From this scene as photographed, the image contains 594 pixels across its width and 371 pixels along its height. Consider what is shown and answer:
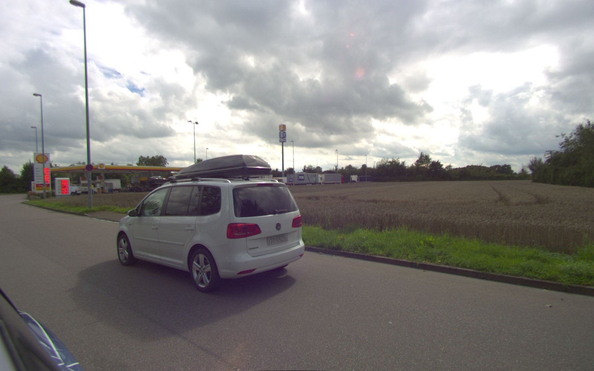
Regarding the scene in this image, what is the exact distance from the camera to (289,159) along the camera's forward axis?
4410mm

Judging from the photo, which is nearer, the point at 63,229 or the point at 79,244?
the point at 79,244

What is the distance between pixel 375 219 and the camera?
27.1ft

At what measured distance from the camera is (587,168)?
31736mm

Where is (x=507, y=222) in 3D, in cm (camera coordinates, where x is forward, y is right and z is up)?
(694, 484, -83)

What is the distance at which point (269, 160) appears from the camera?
441cm

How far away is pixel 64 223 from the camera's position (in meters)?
14.7

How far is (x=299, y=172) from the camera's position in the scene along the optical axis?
4601 millimetres

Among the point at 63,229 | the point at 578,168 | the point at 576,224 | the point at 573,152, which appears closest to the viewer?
the point at 576,224

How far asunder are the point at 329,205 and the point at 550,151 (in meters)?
59.5

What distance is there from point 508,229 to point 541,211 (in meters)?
3.87

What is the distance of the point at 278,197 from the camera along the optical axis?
3745mm

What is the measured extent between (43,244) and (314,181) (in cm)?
898

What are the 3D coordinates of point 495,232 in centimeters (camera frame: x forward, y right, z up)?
(658, 432, -100)

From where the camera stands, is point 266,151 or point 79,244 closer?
point 266,151

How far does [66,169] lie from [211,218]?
75811 mm

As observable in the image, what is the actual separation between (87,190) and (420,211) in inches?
2839

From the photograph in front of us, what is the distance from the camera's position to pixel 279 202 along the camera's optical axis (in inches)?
149

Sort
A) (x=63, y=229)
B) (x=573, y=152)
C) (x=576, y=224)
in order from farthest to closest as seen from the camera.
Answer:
1. (x=573, y=152)
2. (x=63, y=229)
3. (x=576, y=224)

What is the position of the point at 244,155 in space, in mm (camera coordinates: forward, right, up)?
(4982, -771, 459)

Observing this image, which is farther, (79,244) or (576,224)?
(79,244)

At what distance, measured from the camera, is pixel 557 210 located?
31.8ft

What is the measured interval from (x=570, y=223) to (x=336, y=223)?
5.50m
